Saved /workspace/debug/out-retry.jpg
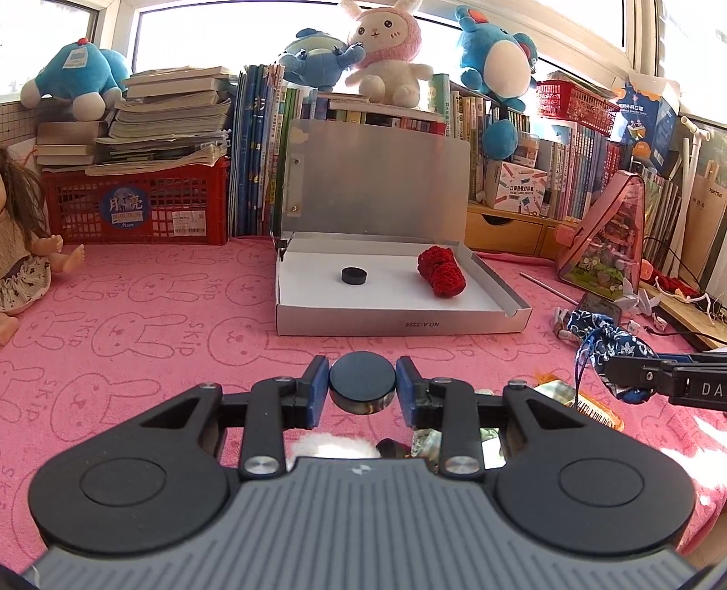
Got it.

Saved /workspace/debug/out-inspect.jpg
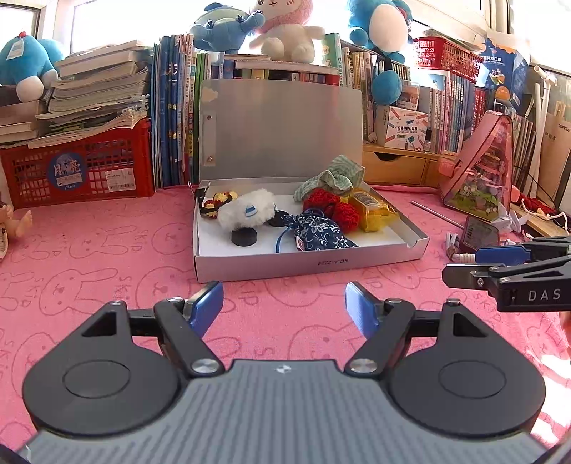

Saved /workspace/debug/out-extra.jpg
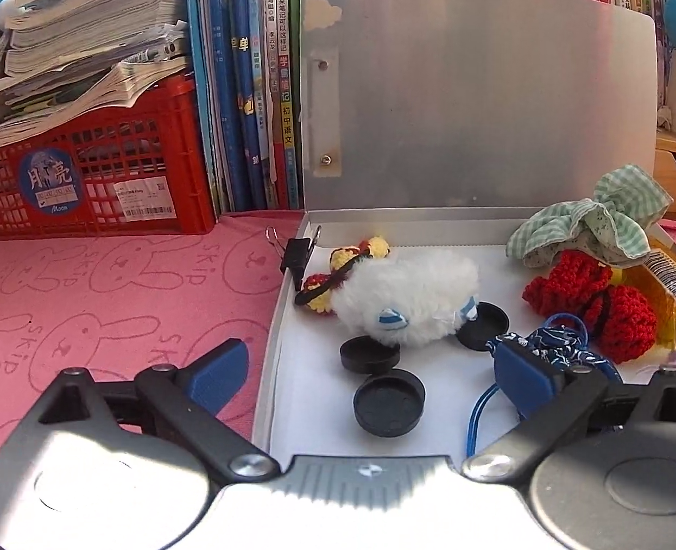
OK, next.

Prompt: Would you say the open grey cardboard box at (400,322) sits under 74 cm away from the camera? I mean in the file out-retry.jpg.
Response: yep

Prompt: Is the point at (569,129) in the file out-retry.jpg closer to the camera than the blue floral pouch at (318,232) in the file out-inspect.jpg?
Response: nope

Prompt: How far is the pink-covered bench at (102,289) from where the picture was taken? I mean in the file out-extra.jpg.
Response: 29.8 cm

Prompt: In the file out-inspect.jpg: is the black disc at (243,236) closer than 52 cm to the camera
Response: yep

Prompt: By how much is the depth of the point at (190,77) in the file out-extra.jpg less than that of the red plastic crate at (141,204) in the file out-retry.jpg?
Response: 18.3 cm

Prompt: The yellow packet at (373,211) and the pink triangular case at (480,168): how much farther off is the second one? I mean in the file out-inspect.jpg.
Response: 9.2 cm

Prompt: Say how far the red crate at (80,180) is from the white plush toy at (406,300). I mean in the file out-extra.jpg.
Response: 33.6 cm

